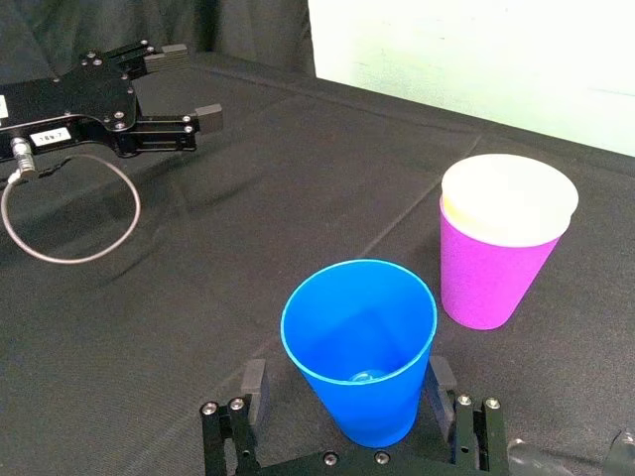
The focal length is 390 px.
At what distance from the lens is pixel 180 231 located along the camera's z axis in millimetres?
345

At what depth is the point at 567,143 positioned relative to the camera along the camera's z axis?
386 millimetres

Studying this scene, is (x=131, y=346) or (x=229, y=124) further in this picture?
(x=229, y=124)

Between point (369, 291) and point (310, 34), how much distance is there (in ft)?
2.302

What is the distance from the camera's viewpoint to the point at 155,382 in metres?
0.238

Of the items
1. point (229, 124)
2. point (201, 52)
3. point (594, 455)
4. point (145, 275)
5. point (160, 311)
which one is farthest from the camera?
point (201, 52)

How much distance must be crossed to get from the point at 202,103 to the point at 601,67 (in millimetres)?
570

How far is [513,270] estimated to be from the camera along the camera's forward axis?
19.4 cm

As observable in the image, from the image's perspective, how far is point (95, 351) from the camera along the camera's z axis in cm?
25.9

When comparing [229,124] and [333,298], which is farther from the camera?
[229,124]

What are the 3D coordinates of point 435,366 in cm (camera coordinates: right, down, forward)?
(4.9, 5.3, 16.7)

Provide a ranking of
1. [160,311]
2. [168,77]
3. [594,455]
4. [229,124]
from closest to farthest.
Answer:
[594,455], [160,311], [229,124], [168,77]

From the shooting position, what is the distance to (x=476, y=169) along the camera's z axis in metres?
0.209

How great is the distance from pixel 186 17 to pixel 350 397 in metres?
0.763

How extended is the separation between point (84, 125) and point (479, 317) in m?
0.283

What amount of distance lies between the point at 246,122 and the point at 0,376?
35.9 cm

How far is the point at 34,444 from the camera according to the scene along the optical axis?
0.711 ft

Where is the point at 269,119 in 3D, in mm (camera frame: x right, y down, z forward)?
(-66, -158, 494)

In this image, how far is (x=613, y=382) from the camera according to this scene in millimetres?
213

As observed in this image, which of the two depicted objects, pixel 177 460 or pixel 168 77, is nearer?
pixel 177 460

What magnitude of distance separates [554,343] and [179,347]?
23.5 centimetres

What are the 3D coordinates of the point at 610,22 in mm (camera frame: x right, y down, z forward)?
(388, -298, 520)

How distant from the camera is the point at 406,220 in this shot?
0.328 m
